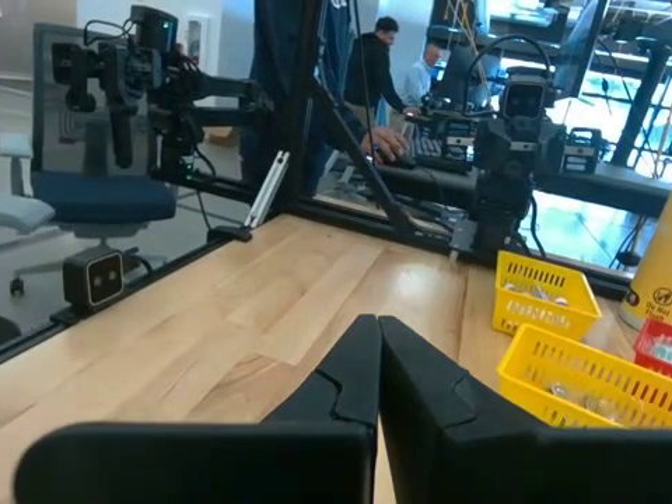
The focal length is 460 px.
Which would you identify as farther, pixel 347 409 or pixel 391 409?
pixel 391 409

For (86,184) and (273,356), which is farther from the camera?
(86,184)

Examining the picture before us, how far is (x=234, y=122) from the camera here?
0.85 meters

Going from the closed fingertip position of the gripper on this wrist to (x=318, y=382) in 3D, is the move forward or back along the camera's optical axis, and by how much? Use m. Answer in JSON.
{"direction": "back", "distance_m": 0.038}

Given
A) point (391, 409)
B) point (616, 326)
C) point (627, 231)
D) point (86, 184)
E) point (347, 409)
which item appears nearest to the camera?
point (347, 409)

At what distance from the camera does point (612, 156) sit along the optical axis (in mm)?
1386

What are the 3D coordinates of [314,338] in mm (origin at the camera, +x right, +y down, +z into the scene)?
(-21, 85, 451)

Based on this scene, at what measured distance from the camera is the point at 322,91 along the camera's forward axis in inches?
29.01

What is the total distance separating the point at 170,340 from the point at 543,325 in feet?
1.28

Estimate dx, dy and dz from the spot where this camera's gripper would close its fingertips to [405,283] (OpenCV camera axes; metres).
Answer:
(0.082, 0.024, 0.508)

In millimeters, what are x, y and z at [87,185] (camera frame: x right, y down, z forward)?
(-793, -212, 1455)

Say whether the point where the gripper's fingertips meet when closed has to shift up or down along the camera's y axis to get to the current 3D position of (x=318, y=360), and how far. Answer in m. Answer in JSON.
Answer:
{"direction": "down", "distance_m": 0.080}

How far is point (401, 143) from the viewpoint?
111.9cm

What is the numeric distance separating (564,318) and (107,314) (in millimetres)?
467

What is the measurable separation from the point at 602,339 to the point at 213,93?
734 mm

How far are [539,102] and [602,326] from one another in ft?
1.00

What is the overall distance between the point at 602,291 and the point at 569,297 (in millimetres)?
150

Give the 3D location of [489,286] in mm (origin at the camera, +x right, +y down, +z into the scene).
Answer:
(222, 50, 659)

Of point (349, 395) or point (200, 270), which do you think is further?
point (200, 270)

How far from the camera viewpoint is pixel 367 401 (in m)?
0.07

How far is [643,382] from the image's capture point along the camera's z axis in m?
0.39

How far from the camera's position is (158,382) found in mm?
353

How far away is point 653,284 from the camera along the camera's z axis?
0.58 metres

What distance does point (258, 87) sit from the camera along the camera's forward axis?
851 mm

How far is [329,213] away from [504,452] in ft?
2.52

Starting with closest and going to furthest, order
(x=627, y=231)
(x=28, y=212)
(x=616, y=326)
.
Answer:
(x=616, y=326), (x=28, y=212), (x=627, y=231)

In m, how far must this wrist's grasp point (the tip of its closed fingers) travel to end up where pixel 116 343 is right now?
0.35
